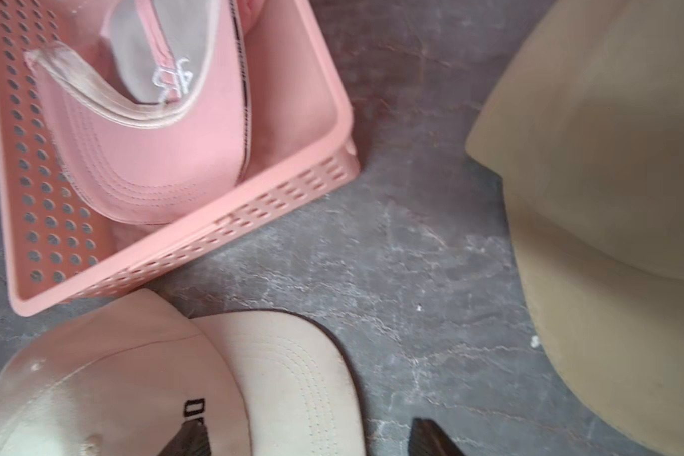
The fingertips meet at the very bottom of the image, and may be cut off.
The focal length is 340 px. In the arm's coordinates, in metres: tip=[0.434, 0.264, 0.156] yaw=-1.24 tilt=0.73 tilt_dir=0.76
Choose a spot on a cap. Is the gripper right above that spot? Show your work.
Cap: pixel (98, 392)
Spot straight below the gripper: (379, 370)
Error right in the image ≈ -0.138 m
Error up in the image ≈ -0.007 m
Image right, in the arm's axes = (cos(yaw), sin(yaw)) = (cos(-1.24), sin(-1.24)) = (0.325, -0.946)
Image up, in the arm's axes = (-sin(yaw), cos(yaw)) = (0.946, 0.325)
Move = error right * image right + error up * image up = -0.138 * (0.325, -0.946) + (-0.007) * (0.946, 0.325) = (-0.051, 0.128) m
Target = tip + move = (0.434, 0.264) + (-0.051, 0.128) = (0.383, 0.392) m
Length of the move = sqrt((-0.051)^2 + 0.128^2) = 0.138 m
Lined up (within 0.02 m)? 0.138 >= 0.02, so no
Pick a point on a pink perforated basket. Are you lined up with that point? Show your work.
Pink perforated basket: pixel (67, 263)
Spot straight below the gripper: (379, 370)
Error right in the image ≈ -0.239 m
Error up in the image ≈ 0.071 m
Image right, in the arm's axes = (cos(yaw), sin(yaw)) = (cos(-1.24), sin(-1.24)) = (0.325, -0.946)
Image up, in the arm's axes = (-sin(yaw), cos(yaw)) = (0.946, 0.325)
Move = error right * image right + error up * image up = -0.239 * (0.325, -0.946) + 0.071 * (0.946, 0.325) = (-0.011, 0.249) m
Target = tip + move = (0.434, 0.264) + (-0.011, 0.249) = (0.423, 0.513) m
Length of the move = sqrt((-0.011)^2 + 0.249^2) = 0.249 m
Lined up (within 0.02 m)? 0.249 >= 0.02, so no
